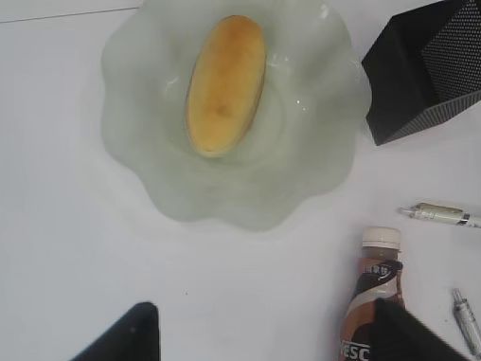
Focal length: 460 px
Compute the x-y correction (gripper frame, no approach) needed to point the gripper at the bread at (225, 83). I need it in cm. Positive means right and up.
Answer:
[-2.8, 3.6]
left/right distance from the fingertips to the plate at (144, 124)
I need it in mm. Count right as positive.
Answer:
-100
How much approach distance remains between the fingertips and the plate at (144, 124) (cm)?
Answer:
29.4
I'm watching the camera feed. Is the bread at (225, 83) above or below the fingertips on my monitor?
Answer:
above
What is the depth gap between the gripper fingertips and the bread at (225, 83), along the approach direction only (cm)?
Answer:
27.1
